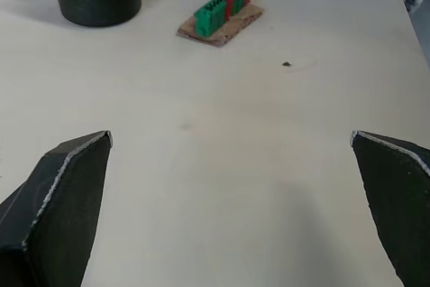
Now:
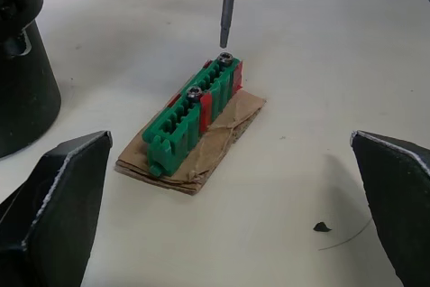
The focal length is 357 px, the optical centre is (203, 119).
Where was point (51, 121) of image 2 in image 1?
[136, 12]
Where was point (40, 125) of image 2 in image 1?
[132, 11]
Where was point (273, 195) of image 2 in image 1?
[263, 50]
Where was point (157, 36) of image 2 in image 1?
out of view
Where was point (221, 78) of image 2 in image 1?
out of view
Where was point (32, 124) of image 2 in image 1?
[129, 8]
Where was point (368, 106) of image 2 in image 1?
[327, 18]
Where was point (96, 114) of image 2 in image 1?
[162, 11]
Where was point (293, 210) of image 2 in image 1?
[273, 57]
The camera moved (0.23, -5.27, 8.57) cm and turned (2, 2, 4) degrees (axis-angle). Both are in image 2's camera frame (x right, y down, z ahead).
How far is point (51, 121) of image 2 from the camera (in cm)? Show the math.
In image 1: (136, 12)
Lens distortion: small
Corrected for the turn = (136, 12) rotated by (-2, -2, -4) degrees = (117, 30)
Parallax in y = 30 - 121 = -91 px
Pixels from centre = 30 - 119 = -89 px
Depth = (focal length * move down - pixels from centre * move ahead) / parallax = (357 * (-5.27) - (-89) * 8.57) / (-91) = (-1881.39 - (-762.73)) / (-91) = -1118.66 / (-91) = 12.3 cm
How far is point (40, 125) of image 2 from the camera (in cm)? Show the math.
In image 1: (132, 11)
Lens distortion: small
Corrected for the turn = (132, 11) rotated by (-2, -2, -4) degrees = (113, 29)
Parallax in y = 29 - 125 = -96 px
Pixels from centre = 29 - 119 = -90 px
Depth = (focal length * move down - pixels from centre * move ahead) / parallax = (357 * (-5.27) - (-90) * 8.57) / (-96) = (-1881.39 - (-771.3)) / (-96) = -1110.09 / (-96) = 11.6 cm
